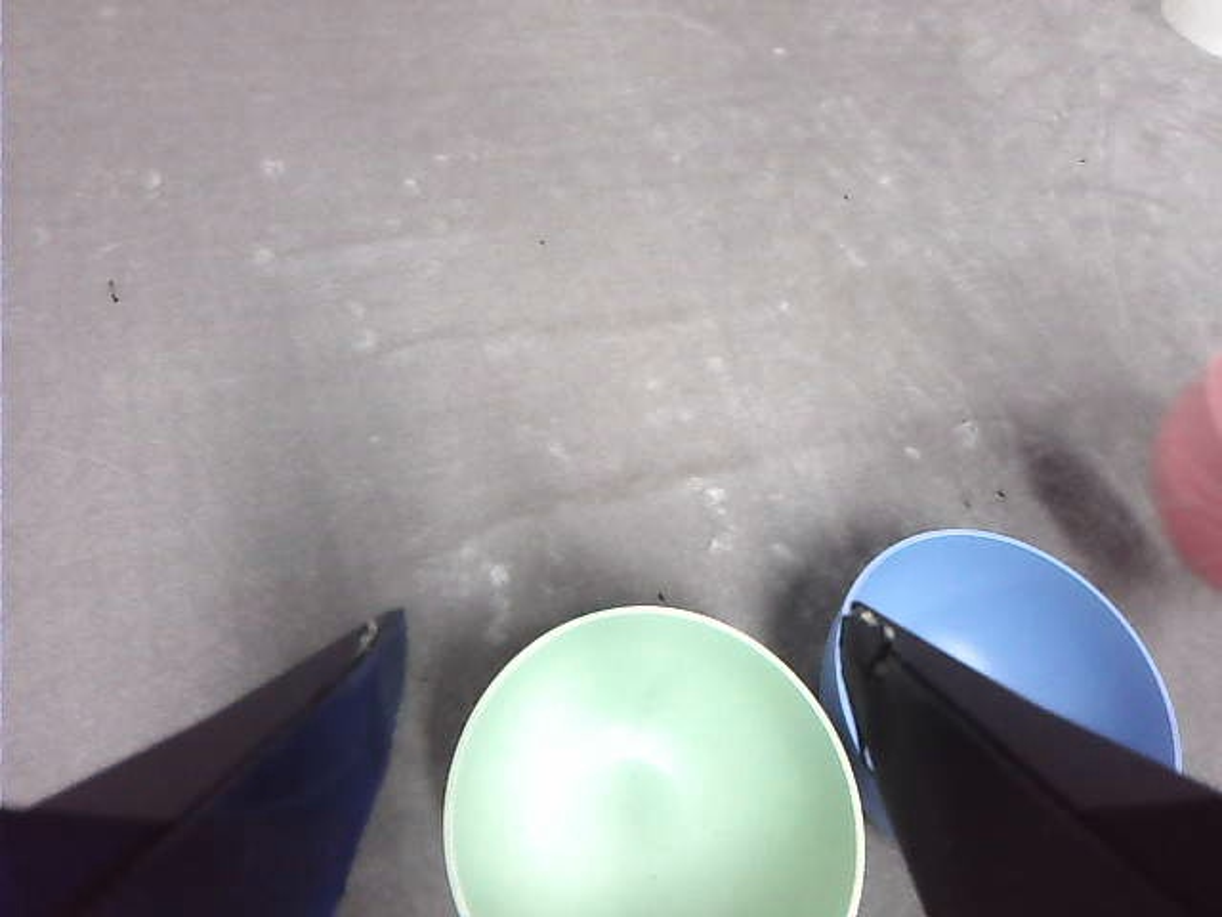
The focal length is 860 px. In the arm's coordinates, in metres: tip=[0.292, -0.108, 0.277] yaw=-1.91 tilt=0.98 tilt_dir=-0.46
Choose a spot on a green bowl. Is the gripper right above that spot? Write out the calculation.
Green bowl: at (655, 772)
Where the gripper would land: (519, 897)
Error right in the picture ≈ 0.059 m
Error up in the picture ≈ 0.055 m
Picture right, in the arm's axes = (cos(yaw), sin(yaw)) = (cos(-1.91), sin(-1.91)) = (-0.333, -0.943)
Picture up, in the arm's axes = (-sin(yaw), cos(yaw)) = (0.943, -0.333)
Move = error right × picture right + error up × picture up = 0.059 × (-0.333, -0.943) + 0.055 × (0.943, -0.333) = (0.032, -0.074) m
Target = tip + move = (0.292, -0.108) + (0.032, -0.074) = (0.324, -0.182) m
Distance to move = √(0.032² + (-0.074)²) = 0.081 m
Lined up (within 0.02 m)? 0.081 ≥ 0.02, so no
